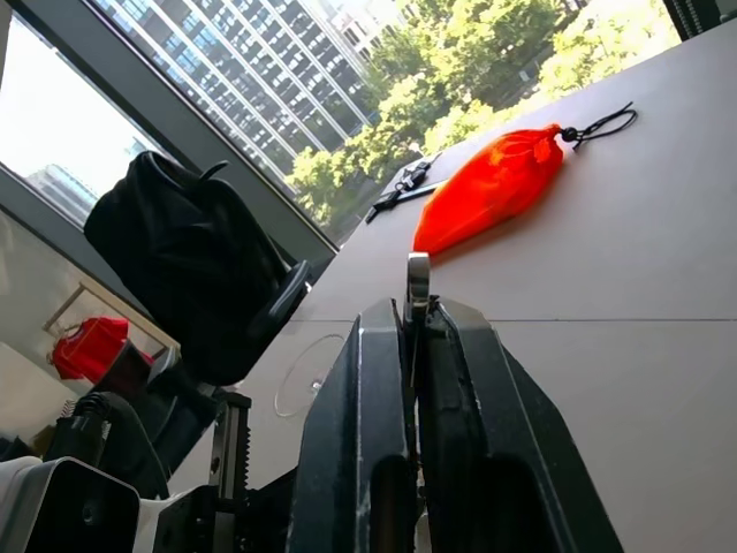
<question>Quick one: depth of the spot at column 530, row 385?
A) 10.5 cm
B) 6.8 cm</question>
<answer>B</answer>
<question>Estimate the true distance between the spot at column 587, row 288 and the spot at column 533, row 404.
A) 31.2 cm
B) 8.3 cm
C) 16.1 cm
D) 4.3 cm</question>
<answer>A</answer>
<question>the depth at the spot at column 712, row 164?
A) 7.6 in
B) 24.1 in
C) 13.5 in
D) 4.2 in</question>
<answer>C</answer>
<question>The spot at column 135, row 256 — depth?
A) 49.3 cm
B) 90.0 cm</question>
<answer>B</answer>
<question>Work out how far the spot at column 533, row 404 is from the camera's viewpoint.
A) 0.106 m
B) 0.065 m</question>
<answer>B</answer>
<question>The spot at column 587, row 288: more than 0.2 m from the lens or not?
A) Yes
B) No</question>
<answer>A</answer>
